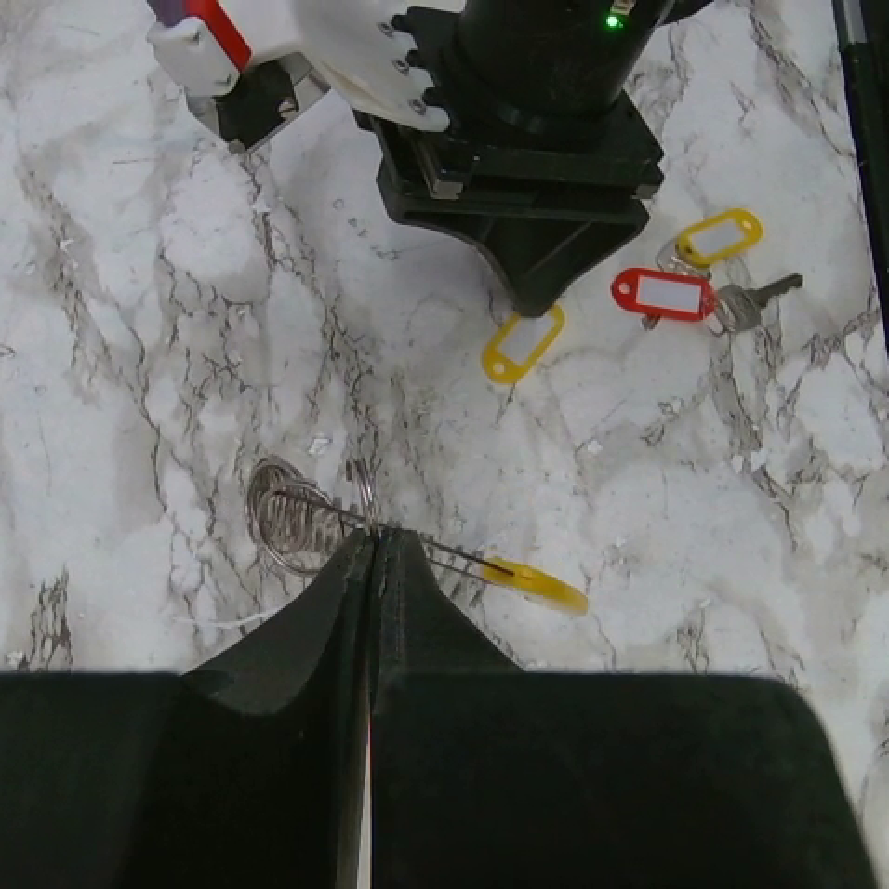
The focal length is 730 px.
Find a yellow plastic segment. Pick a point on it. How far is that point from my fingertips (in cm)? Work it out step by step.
Where the fingertips would meet: at (380, 547), depth ≈ 14.9 cm
Yellow plastic segment: at (540, 586), depth ≈ 31.1 cm
Ahead = object depth - fingertip depth = 31.1 - 14.9 = 16.2 cm
Right of the fingertips ≈ 6.0 cm
Down from the fingertips ≈ 3.7 cm
Total distance = √(ahead² + right² + down²) = √(16.2² + 6.0² + 3.7²) = 17.7 cm
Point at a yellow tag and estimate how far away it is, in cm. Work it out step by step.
Pixel: (523, 343)
Opposite edges: (505, 327), (540, 356)
Size in the image = √((540 - 505)² + (356 - 327)²) = 45 px
True size ≈ 2.2 cm
Distance = focal length × true size / size in the image = 730 × 2.2 / 45 = 35.7 cm
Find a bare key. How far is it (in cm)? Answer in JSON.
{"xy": [741, 305], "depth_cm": 35.3}
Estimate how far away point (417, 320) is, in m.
0.338
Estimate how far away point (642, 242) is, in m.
0.360
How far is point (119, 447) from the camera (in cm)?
31.1
